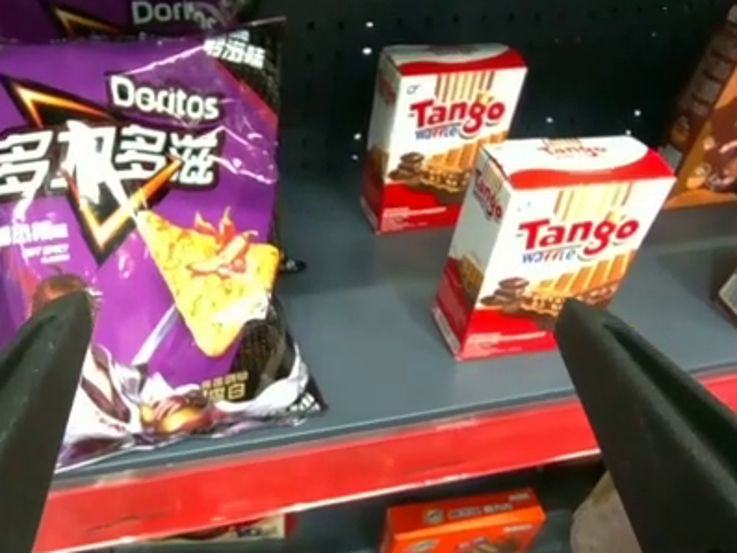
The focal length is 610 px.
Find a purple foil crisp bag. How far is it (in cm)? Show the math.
Pixel: (116, 130)
Endpoints: (99, 41), (143, 449)
Size in pixels = sqrt((143 - 99)^2 + (449 - 41)^2) = 410 px
True size: about 21.8 cm
Depth = focal length * true size / size in pixels = 610 * 21.8 / 410 = 32.4 cm
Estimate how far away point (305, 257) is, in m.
0.494
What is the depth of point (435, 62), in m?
0.429
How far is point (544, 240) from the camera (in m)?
0.345
